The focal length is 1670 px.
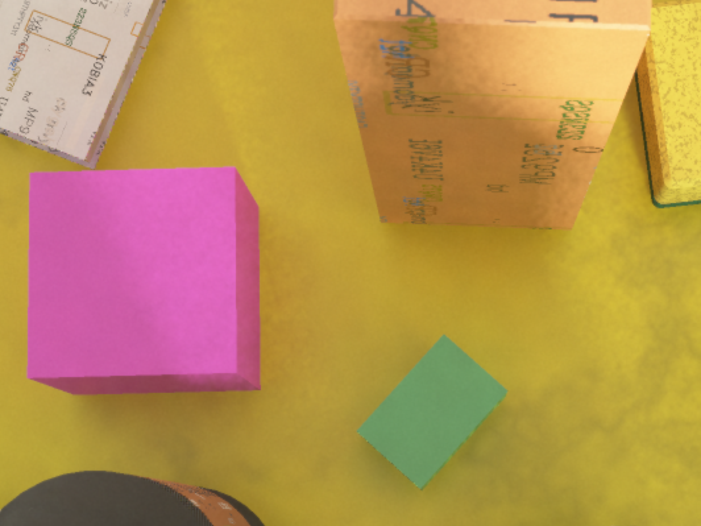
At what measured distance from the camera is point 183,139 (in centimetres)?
54.0

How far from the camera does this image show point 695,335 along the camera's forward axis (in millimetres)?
520

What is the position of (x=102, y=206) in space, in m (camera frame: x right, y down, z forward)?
(-0.071, -0.016, 0.477)

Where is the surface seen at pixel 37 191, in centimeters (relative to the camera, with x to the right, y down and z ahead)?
(-8.9, -2.0, 47.9)

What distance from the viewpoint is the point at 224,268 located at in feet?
1.550

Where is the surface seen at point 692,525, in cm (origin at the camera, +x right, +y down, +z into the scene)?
(10.5, 8.1, 51.1)

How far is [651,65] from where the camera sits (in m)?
0.501

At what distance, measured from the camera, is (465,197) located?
0.484 meters

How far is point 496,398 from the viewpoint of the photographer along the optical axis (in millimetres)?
497

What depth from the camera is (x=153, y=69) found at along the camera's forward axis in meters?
0.544

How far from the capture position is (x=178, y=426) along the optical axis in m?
0.525

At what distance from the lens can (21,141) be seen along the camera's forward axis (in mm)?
542
